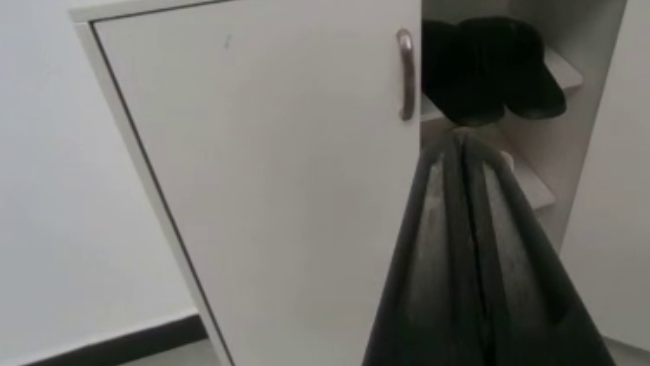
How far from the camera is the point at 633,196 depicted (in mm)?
666

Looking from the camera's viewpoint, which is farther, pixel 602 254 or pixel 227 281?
pixel 602 254

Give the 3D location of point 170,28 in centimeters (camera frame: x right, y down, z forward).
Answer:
(-10.7, -10.9, 42.0)

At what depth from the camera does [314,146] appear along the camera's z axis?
0.52m

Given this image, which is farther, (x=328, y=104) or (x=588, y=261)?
(x=588, y=261)

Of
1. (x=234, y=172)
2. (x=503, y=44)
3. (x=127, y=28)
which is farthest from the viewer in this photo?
(x=503, y=44)

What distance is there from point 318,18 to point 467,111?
0.24 m

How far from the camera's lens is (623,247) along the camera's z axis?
28.55 inches

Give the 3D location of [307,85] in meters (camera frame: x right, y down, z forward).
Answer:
(-0.013, -0.081, 0.480)

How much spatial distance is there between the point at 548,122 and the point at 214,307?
1.654ft

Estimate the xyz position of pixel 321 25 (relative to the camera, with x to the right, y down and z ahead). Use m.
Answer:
(-0.002, -0.123, 0.447)

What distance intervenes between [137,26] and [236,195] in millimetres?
174

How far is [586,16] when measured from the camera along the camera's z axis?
0.62 metres

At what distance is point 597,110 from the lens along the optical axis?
64.1 cm

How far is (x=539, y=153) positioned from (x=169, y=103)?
56.8cm

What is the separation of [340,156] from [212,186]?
0.385 ft

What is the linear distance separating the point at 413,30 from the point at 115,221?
0.59 metres

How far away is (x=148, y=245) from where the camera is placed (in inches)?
36.91

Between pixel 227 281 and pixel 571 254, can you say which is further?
pixel 571 254

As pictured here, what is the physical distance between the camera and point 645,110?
0.59m

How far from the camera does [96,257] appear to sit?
928 millimetres

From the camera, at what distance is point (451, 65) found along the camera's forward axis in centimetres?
66.8

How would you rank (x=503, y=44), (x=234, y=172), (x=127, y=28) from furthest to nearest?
(x=503, y=44) → (x=234, y=172) → (x=127, y=28)
